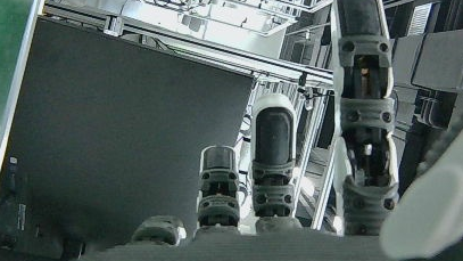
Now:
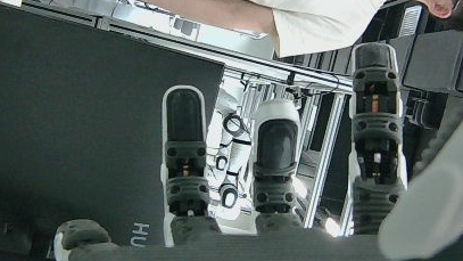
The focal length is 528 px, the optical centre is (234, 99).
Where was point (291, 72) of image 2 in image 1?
[302, 72]
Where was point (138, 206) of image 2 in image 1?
[166, 213]
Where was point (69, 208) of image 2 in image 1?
[100, 213]
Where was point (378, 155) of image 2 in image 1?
moved
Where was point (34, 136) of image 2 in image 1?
[67, 144]
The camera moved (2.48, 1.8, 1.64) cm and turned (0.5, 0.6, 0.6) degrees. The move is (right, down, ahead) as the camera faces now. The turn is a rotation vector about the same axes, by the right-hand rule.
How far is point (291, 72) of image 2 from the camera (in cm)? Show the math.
Same point in image 1: (302, 72)
Lens distortion: small
Corrected for the turn = (302, 72) rotated by (-0.5, -0.6, -0.6) degrees = (296, 76)
Shift in x = 296 - 291 = 5 px, too small to triangulate
Depth by eye ≈ 221.6 cm
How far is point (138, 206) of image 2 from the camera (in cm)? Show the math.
Same point in image 1: (166, 213)
Lens distortion: small
Corrected for the turn = (166, 213) rotated by (-0.5, -0.6, -0.6) degrees = (161, 219)
Shift in x = 161 - 138 = 23 px
Pixels from centre = 161 - 234 = -73 px
Depth = (focal length · move right - pixels from centre · move ahead) / shift = (528 · 2.48 - (-73) · 1.64) / 23 = (1309.44 - (-119.72)) / 23 = 1429.16 / 23 = 62.1 cm
